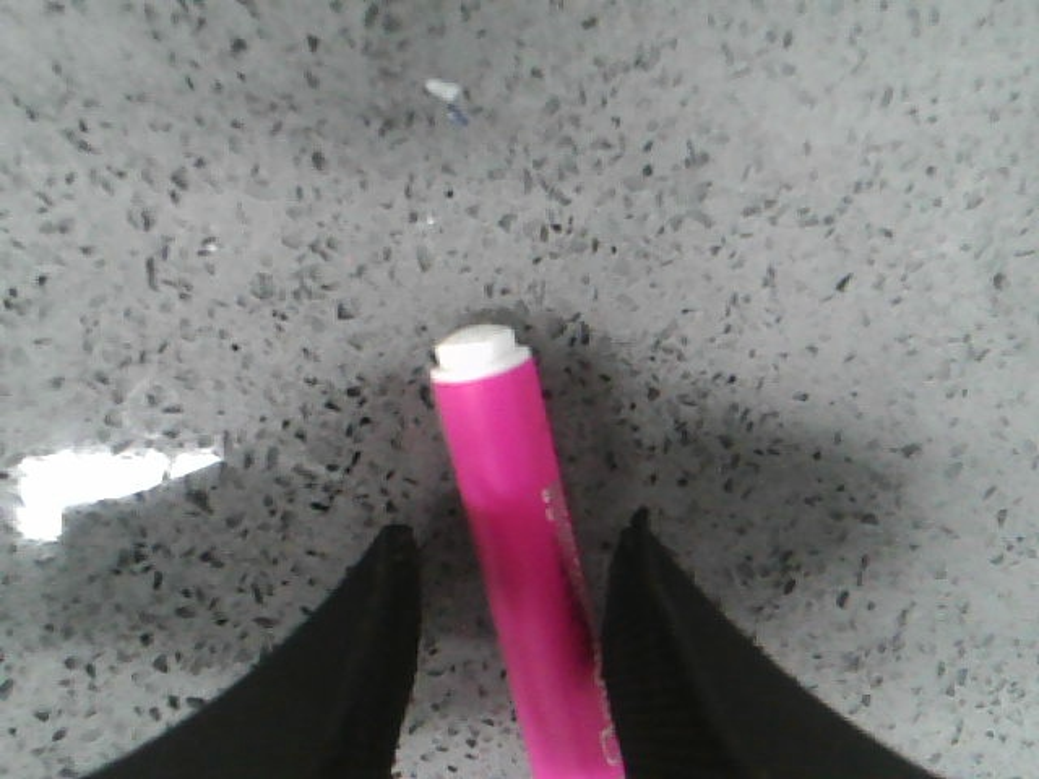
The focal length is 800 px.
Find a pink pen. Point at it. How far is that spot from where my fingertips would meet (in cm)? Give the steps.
Where the fingertips would meet: at (517, 584), depth ≈ 11.6 cm
Pink pen: at (484, 377), depth ≈ 11.3 cm
Ahead = object depth − fingertip depth = 11.3 − 11.6 = -0.3 cm
Right of the fingertips ≈ -0.5 cm
Down from the fingertips ≈ -3.0 cm
Distance = √(ahead² + right² + down²) = √((-0.3)² + (-0.5)² + (-3.0)²) = 3.1 cm
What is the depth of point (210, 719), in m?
0.068
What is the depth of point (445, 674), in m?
0.134
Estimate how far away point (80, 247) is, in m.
0.118
